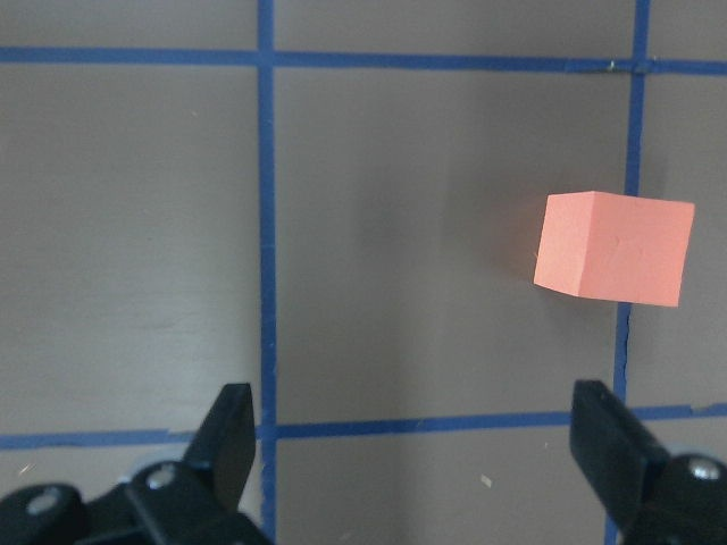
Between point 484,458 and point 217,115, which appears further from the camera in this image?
point 484,458

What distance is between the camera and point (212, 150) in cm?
33.0

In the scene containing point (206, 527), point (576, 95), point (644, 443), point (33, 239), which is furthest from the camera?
point (576, 95)

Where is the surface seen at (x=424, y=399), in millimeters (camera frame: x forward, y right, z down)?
(358, 35, 87)

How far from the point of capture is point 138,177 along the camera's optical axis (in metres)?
0.328

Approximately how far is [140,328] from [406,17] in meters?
0.258

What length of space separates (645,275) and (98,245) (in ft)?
1.074

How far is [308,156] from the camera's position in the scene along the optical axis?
336mm

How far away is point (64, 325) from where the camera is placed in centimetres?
33.2

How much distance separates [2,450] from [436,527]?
289 mm

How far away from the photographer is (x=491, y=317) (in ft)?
1.172

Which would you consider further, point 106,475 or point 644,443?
point 106,475

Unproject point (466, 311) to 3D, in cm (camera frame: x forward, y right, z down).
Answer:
(35.5, 6.3, 2.7)

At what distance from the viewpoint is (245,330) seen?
343 millimetres

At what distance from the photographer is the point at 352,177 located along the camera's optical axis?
0.340 meters

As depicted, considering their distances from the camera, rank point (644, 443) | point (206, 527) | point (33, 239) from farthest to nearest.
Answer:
point (33, 239) > point (644, 443) > point (206, 527)

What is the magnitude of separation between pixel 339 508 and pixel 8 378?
0.747ft

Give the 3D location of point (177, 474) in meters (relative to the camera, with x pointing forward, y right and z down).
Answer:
(0.102, -0.038, 0.039)

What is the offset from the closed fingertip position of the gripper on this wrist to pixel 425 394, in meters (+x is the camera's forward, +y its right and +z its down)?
(0.199, 0.024, 0.045)

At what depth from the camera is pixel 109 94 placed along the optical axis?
12.67 inches

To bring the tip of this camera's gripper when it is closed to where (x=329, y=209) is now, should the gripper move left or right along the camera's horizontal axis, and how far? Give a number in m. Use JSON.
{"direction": "left", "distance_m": 0.039}

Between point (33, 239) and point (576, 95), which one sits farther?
point (576, 95)

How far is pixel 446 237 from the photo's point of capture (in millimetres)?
349

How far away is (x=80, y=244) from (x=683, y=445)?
1.414ft

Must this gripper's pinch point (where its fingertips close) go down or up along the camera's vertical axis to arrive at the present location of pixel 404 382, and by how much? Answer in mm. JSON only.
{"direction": "down", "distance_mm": 36}

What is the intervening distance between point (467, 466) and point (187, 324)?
210mm

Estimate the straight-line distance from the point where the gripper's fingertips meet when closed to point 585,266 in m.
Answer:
0.182
